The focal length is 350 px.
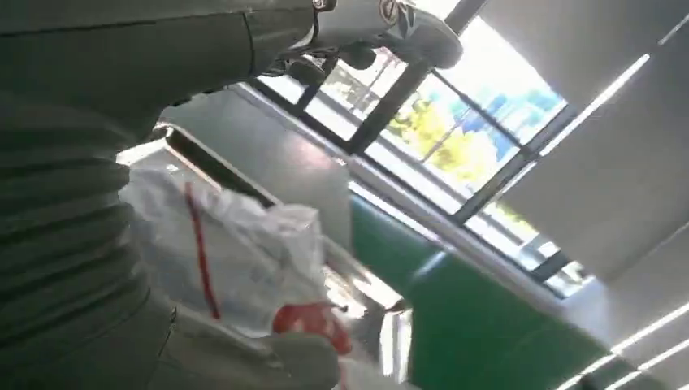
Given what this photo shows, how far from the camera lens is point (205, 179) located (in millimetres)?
324

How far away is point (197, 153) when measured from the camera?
1.098 feet
